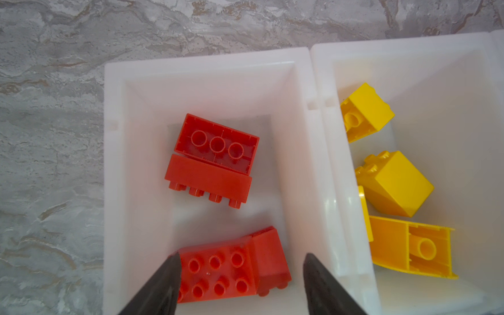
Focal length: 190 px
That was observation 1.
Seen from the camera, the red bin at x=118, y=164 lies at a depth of 9.7 centimeters.
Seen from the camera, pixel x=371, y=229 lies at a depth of 14.9 centimeters.
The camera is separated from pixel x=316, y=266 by 8.4 centimeters.
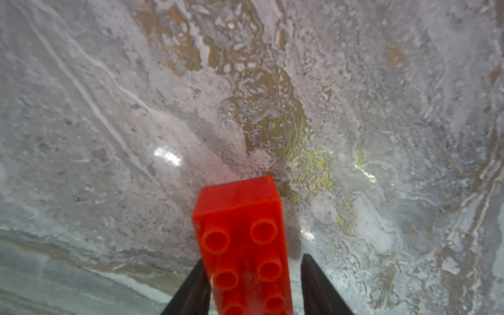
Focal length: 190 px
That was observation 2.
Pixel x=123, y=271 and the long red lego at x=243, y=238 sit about 6.9 centimeters from each other.
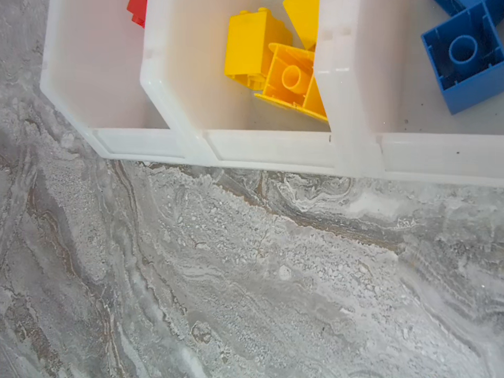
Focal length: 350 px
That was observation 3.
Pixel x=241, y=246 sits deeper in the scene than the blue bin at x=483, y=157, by 14.2 centimeters.
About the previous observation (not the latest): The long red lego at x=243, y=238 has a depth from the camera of 7.0 centimeters.
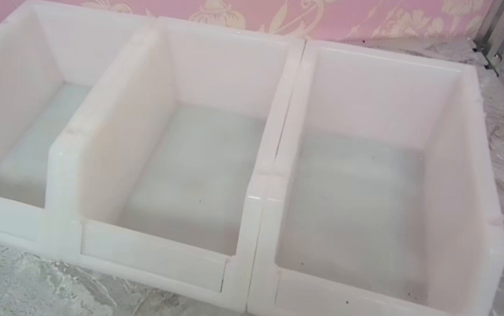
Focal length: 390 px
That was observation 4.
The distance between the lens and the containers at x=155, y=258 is 22.6 centimeters.
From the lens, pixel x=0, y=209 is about 24.2 centimeters away.
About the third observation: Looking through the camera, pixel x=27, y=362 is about 46.2 centimeters away.
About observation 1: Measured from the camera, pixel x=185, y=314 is 14.4 centimeters away.
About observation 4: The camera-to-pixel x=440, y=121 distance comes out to 30.4 centimeters.
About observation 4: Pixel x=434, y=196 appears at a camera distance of 29.9 centimeters.
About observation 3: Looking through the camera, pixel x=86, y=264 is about 40.8 centimeters away.
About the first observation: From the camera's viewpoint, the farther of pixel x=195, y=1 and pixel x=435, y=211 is pixel x=195, y=1.
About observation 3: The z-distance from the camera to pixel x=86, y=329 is 40.0 centimeters.
